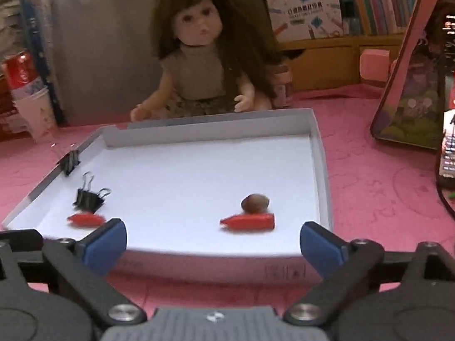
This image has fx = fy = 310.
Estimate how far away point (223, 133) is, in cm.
39.4
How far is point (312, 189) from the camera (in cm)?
28.0
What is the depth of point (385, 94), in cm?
29.5
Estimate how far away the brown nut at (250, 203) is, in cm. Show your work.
Physical size ≈ 2.4 cm
Opposite edges: (241, 203), (268, 203)
Apparent size = 268 − 241 = 27 px
Distance = focal length × physical size / apparent size = 310 × 2.4 / 27 = 27.6 cm
